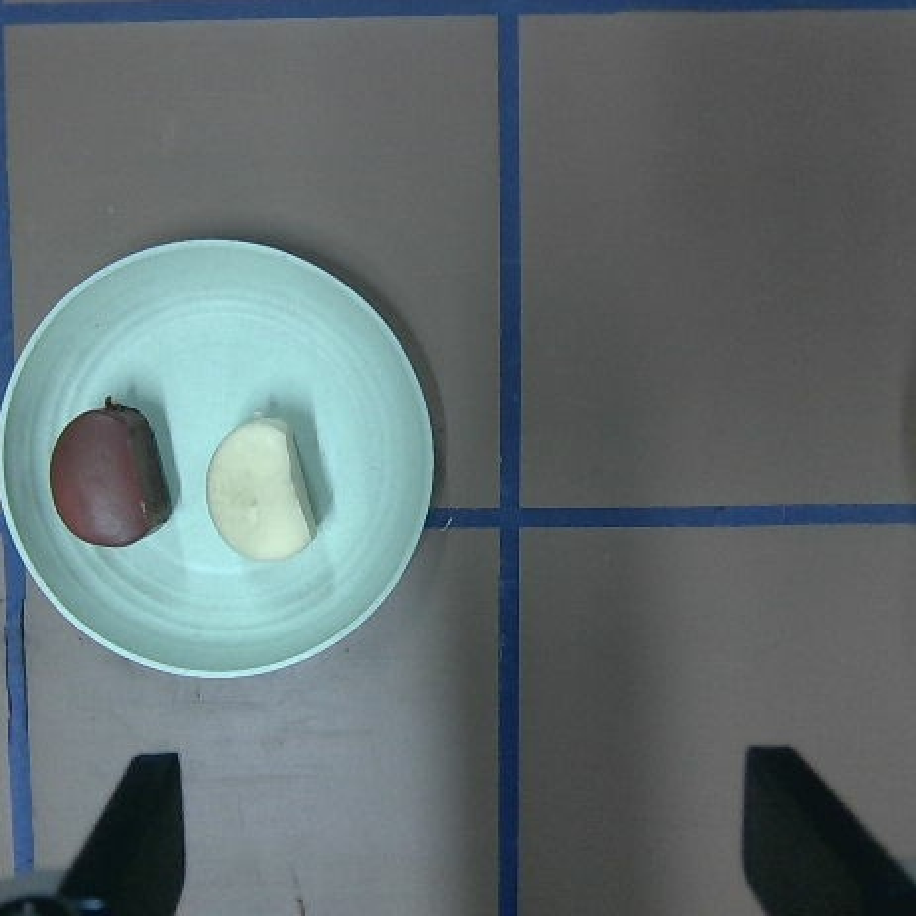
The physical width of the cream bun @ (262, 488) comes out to 43 mm.
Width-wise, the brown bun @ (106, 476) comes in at 50 mm.
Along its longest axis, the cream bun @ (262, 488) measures 61 mm.
